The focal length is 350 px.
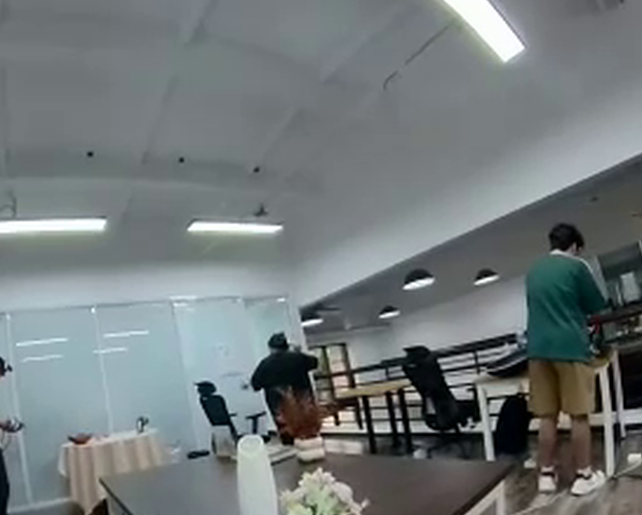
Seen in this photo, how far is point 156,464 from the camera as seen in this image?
2.57 m

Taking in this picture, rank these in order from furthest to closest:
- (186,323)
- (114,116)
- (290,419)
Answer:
1. (186,323)
2. (114,116)
3. (290,419)

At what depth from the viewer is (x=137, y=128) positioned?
3.20 metres

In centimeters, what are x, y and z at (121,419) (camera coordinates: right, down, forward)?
(-214.9, 180.4, 324.8)

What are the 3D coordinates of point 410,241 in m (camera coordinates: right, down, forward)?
(1.028, -0.199, 4.435)

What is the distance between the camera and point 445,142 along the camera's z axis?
414.6 cm

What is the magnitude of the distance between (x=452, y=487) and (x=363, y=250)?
4238 mm

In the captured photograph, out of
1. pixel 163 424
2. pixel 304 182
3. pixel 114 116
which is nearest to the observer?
pixel 114 116

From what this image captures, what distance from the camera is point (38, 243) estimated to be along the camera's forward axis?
3.42 m

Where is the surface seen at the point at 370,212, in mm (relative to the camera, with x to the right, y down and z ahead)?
(624, -562, 4846)

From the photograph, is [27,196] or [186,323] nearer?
[27,196]

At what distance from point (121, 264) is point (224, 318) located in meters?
1.60

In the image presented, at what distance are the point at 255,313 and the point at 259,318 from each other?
0.10m

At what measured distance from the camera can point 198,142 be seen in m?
3.75

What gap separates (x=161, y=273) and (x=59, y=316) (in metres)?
1.46

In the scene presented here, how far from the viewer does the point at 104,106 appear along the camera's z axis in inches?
109.96

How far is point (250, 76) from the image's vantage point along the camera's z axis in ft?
10.64

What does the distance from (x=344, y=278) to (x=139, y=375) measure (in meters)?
3.00

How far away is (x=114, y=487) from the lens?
905 mm

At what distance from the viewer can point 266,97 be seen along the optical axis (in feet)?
11.69

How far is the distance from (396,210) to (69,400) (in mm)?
4413

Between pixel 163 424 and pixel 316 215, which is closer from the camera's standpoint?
pixel 163 424
